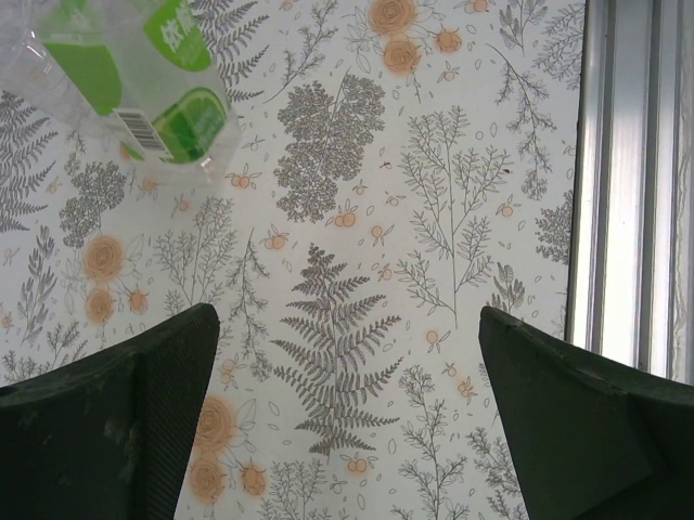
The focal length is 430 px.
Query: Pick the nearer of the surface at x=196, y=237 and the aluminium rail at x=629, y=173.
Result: the aluminium rail at x=629, y=173
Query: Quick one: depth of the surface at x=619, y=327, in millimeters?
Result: 285 millimeters
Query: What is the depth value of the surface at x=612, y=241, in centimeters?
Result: 29.3 centimeters
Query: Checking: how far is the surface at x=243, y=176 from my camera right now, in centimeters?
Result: 35.8 centimeters
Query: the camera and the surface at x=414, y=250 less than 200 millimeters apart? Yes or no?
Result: no
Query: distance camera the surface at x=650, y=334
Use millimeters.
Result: 281 millimeters
